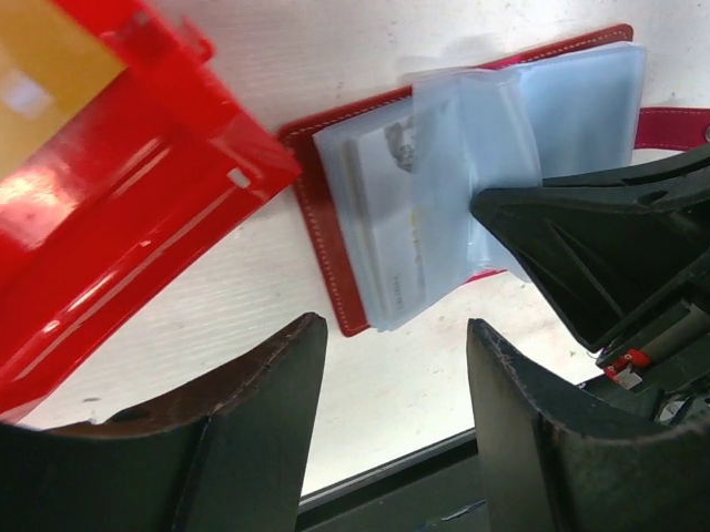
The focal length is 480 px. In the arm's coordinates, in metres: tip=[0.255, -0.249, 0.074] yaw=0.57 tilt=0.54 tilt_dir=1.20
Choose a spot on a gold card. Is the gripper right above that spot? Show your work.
Gold card: at (29, 67)
Where the gripper would land: (330, 234)
Gap right in the picture ≈ -0.077 m
Gap up in the picture ≈ 0.074 m
Picture right, in the arm's axes = (cos(yaw), sin(yaw)) = (cos(0.57), sin(0.57)) = (0.842, 0.540)
Picture up, in the arm's axes = (-sin(yaw), cos(yaw)) = (-0.540, 0.842)
Move = gap right × picture right + gap up × picture up = -0.077 × (0.842, 0.540) + 0.074 × (-0.540, 0.842) = (-0.105, 0.021) m
Target = tip + move = (0.255, -0.249) + (-0.105, 0.021) = (0.150, -0.228) m
Length of the move = √((-0.105)² + 0.021²) = 0.107 m
Lined up (within 0.02 m)? 0.107 ≥ 0.02, so no
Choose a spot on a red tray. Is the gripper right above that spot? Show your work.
Red tray: at (68, 243)
Where the gripper would land: (330, 234)
Gap right in the picture ≈ -0.086 m
Gap up in the picture ≈ 0.024 m
Picture right, in the arm's axes = (cos(yaw), sin(yaw)) = (cos(0.57), sin(0.57)) = (0.842, 0.540)
Picture up, in the arm's axes = (-sin(yaw), cos(yaw)) = (-0.540, 0.842)
Move = gap right × picture right + gap up × picture up = -0.086 × (0.842, 0.540) + 0.024 × (-0.540, 0.842) = (-0.085, -0.026) m
Target = tip + move = (0.255, -0.249) + (-0.085, -0.026) = (0.170, -0.275) m
Length of the move = √((-0.085)² + (-0.026)²) = 0.089 m
Lined up (within 0.02 m)? 0.089 ≥ 0.02, so no
